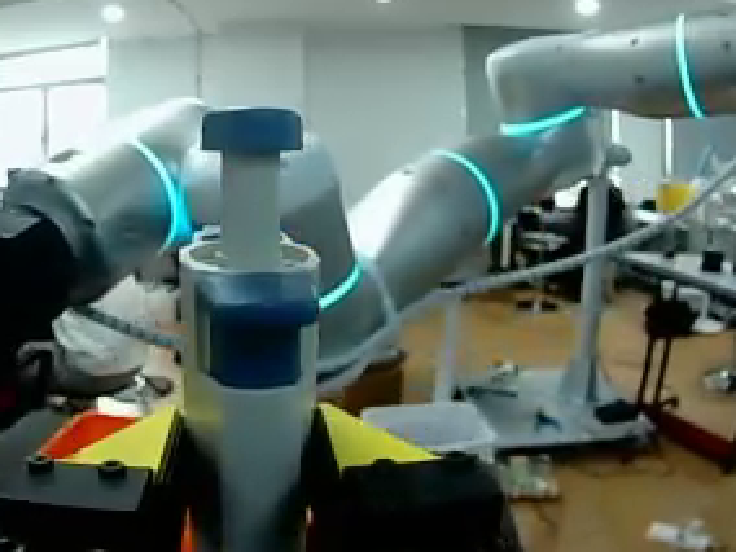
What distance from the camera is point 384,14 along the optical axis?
4708 millimetres

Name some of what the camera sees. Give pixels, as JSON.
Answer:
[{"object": "pipette", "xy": [250, 309]}]

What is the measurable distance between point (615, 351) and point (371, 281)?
11.412ft

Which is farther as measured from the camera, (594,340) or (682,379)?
(682,379)

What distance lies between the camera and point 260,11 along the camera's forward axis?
4.411 m

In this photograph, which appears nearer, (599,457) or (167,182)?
(167,182)

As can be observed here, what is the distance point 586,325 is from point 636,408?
45.4cm

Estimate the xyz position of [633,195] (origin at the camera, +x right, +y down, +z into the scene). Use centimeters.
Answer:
(286.2, -74.1, 534.0)

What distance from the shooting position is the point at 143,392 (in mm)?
2618

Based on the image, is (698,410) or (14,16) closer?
(698,410)

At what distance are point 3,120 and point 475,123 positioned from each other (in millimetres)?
5005

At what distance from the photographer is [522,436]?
212.6 cm

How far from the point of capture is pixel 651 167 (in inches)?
211.22

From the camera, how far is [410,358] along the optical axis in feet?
10.840

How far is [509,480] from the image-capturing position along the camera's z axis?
1.895 m

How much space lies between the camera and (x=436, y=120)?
5.222m

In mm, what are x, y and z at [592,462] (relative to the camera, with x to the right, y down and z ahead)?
(948, 773, 2053)

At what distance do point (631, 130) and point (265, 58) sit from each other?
392.9 cm
